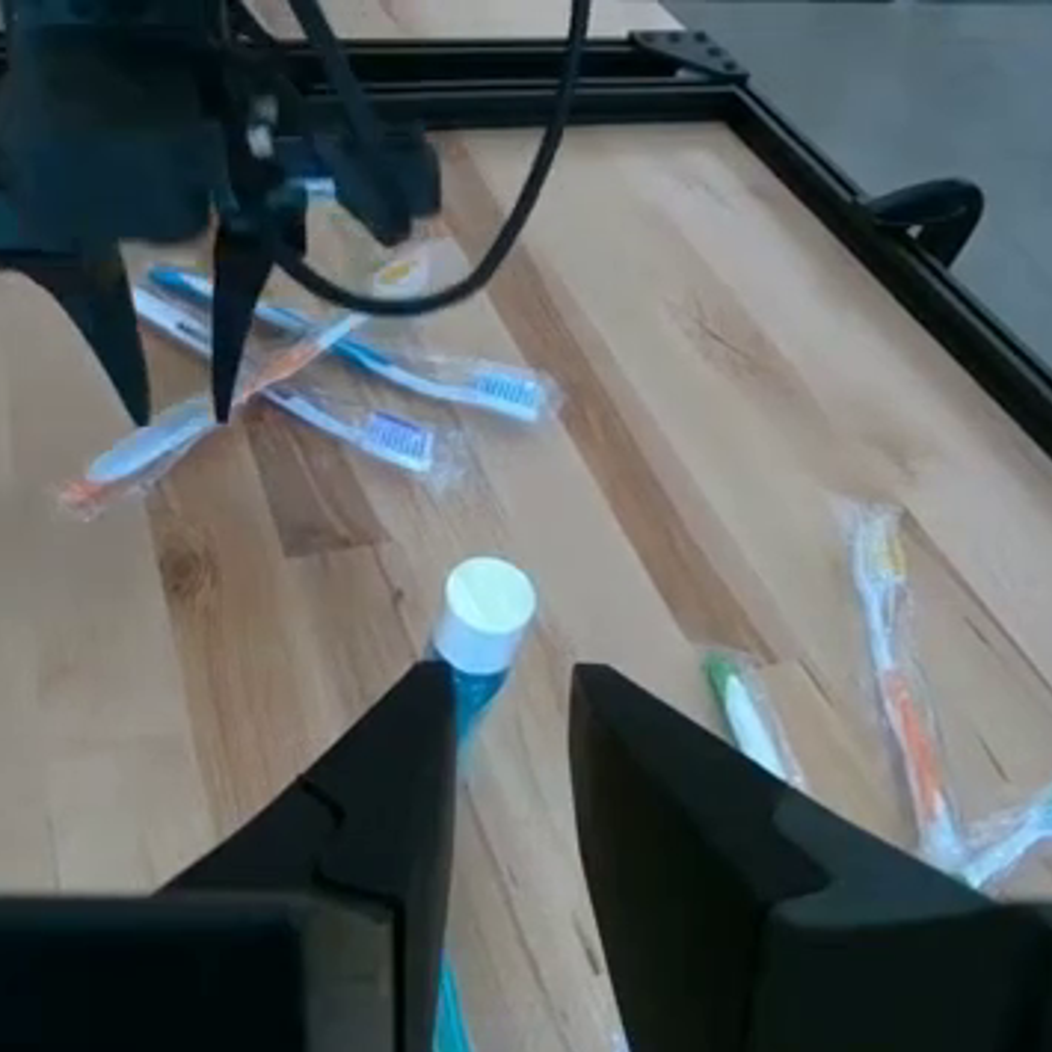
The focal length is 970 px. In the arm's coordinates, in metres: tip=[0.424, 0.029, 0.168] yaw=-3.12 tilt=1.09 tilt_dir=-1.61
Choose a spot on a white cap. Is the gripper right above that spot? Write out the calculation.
White cap: at (481, 629)
Where the gripper would land: below the picture
Gap right in the picture ≈ 0.015 m
Gap up in the picture ≈ 0.078 m
Picture right, in the arm's axes = (cos(yaw), sin(yaw)) = (cos(-3.12), sin(-3.12)) = (-1.000, -0.022)
Picture up, in the arm's axes = (-sin(yaw), cos(yaw)) = (0.022, -1.000)
Move = gap right × picture right + gap up × picture up = 0.015 × (-1.000, -0.022) + 0.078 × (0.022, -1.000) = (-0.013, -0.078) m
Goal = tip + move = (0.424, 0.029) + (-0.013, -0.078) = (0.411, -0.049) m
Distance to move = √((-0.013)² + (-0.078)²) = 0.079 m
Lined up (within 0.02 m)? 0.079 ≥ 0.02, so no
